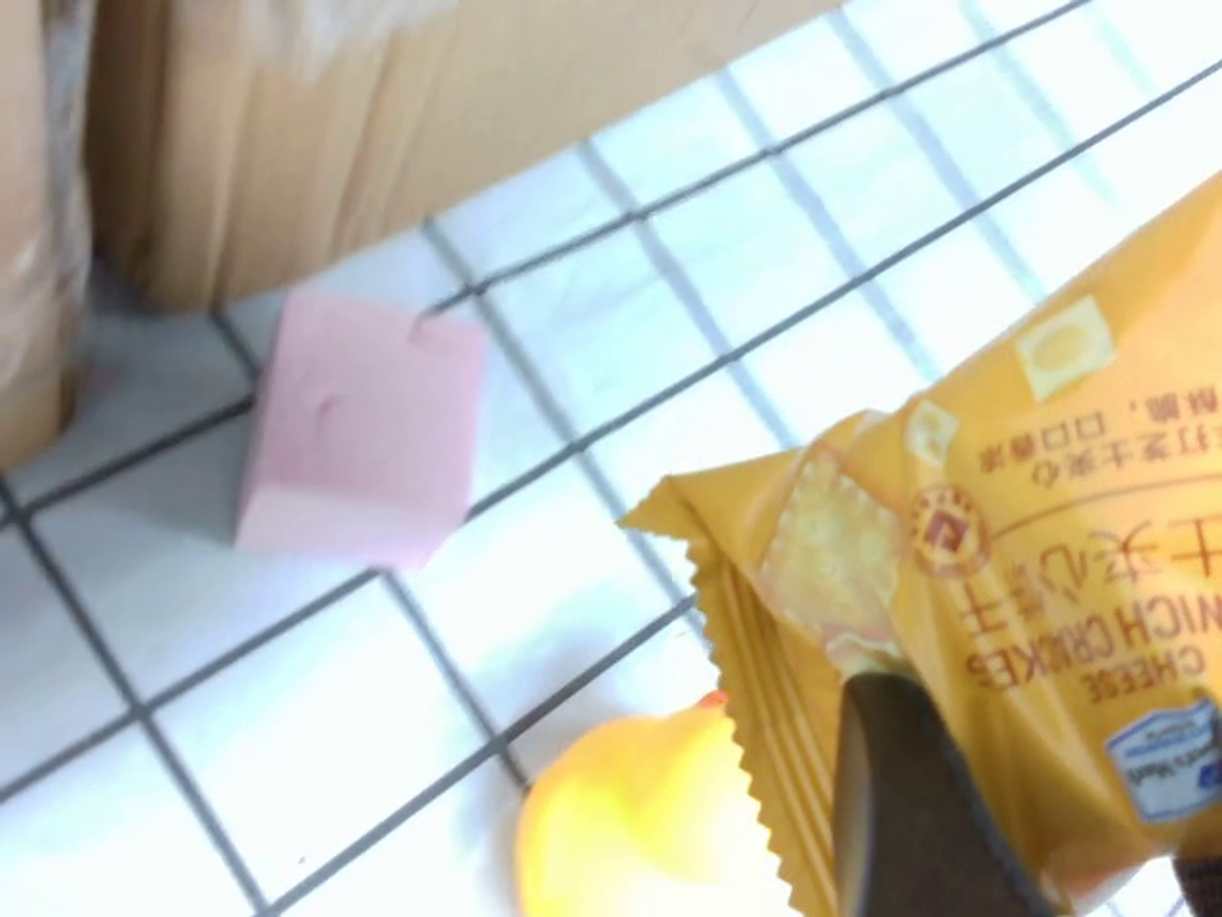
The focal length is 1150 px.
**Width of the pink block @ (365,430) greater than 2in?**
no

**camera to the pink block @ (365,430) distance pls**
roughly 0.195m

